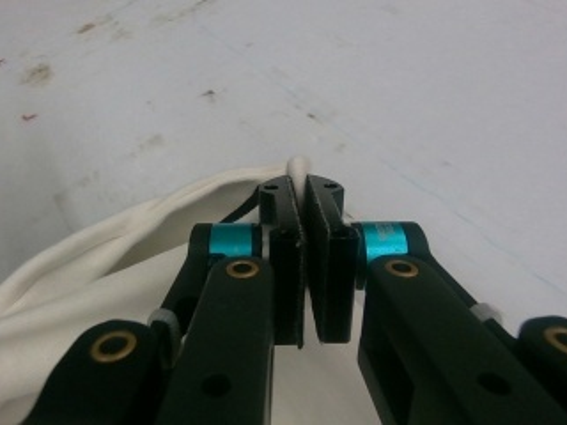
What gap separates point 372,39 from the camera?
27.6 cm

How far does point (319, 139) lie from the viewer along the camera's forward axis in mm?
228

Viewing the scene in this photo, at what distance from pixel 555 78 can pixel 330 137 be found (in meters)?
0.14

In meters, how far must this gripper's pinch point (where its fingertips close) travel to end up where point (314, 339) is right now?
0.07

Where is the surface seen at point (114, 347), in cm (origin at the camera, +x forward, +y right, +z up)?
(5.7, -2.6, -2.1)

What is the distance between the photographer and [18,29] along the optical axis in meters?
0.35

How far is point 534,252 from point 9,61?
0.40 metres

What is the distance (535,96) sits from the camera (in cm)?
22.8

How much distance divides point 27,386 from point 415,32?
300 mm

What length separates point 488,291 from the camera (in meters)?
0.17

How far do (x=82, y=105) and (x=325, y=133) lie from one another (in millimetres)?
179

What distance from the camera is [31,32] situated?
13.44 inches

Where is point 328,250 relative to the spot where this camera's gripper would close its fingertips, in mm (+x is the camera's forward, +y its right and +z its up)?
(-29, 8, -2)

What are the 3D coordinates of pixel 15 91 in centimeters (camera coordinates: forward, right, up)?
(29.2, -21.4, 9.7)

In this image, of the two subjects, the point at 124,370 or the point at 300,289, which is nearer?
the point at 124,370

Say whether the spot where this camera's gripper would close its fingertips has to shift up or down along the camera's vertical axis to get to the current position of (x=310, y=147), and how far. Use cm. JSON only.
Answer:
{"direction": "up", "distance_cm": 4.4}

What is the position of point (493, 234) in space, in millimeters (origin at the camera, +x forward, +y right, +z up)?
(183, 96, -10)

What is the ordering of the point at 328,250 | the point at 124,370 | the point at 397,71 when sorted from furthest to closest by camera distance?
the point at 397,71 > the point at 328,250 > the point at 124,370

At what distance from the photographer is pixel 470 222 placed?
187mm

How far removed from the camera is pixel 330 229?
0.09 m

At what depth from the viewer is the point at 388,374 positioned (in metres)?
0.07

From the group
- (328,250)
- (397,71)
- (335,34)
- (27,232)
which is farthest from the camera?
(335,34)

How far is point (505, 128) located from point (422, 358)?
0.663ft

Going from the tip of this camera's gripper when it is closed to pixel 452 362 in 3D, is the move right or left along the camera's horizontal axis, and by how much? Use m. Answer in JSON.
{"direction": "right", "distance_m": 0.021}

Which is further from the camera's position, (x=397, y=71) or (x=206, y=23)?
(x=206, y=23)

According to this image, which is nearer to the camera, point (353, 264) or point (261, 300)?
point (261, 300)

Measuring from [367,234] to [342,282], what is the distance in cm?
1.2
